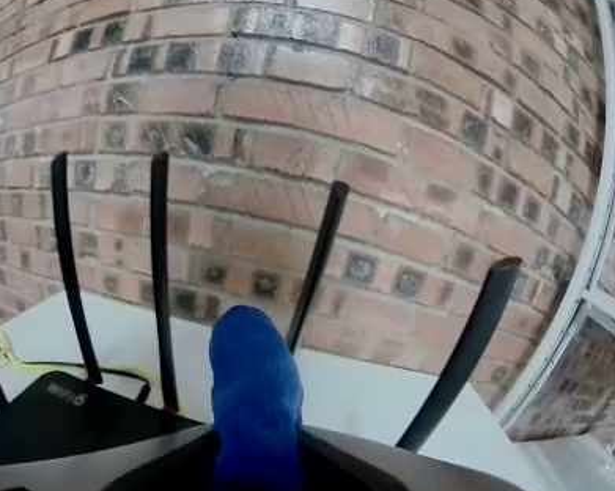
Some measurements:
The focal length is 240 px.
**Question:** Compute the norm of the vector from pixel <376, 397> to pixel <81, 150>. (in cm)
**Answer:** 60.3

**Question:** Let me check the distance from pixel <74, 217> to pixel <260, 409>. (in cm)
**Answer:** 45.9

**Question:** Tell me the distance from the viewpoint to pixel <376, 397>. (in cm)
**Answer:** 29.5

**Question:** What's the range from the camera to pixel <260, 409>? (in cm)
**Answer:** 7.1

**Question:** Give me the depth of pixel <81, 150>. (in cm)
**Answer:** 28.5

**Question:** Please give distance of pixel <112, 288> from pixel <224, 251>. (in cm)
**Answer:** 22.5

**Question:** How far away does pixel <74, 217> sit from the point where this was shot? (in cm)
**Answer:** 30.1

